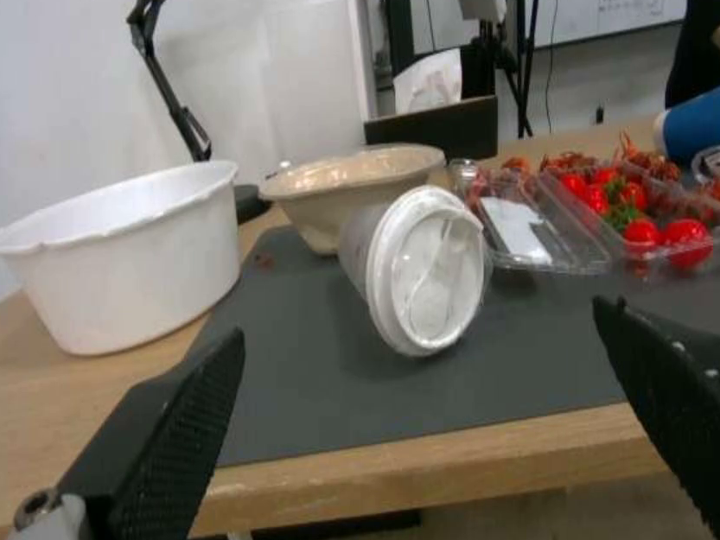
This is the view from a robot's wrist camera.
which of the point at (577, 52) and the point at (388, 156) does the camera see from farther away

the point at (577, 52)

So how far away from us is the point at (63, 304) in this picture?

14.8 inches

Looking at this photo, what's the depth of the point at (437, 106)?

28.5 inches

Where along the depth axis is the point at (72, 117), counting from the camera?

33.2 inches

